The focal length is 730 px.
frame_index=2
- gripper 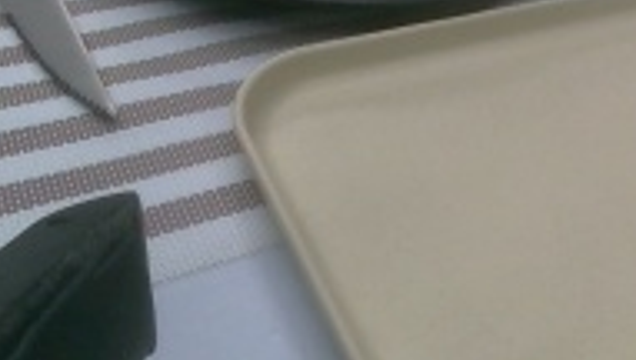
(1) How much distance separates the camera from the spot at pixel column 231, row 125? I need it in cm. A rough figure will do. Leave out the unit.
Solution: 23
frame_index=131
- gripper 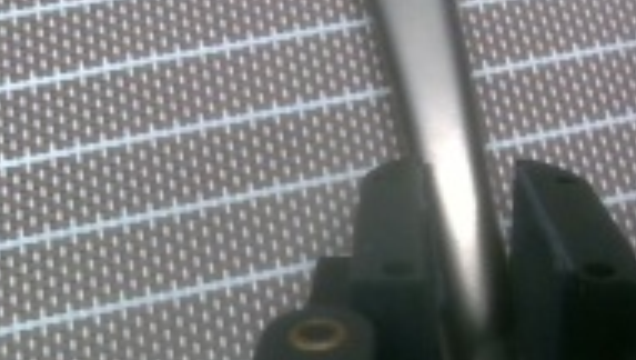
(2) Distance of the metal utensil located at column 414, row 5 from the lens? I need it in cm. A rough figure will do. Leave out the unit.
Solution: 10
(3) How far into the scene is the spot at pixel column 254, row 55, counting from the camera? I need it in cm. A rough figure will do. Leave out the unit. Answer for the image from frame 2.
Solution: 26
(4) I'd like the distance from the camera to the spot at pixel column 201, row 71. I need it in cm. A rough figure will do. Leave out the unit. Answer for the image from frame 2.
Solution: 25
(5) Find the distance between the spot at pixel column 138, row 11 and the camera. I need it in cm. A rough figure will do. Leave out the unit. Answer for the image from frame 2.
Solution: 27
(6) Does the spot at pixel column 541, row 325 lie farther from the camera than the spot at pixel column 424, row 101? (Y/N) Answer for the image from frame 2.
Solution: N
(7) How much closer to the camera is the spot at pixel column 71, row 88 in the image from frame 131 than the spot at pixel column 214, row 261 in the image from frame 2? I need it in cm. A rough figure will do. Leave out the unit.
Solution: 8
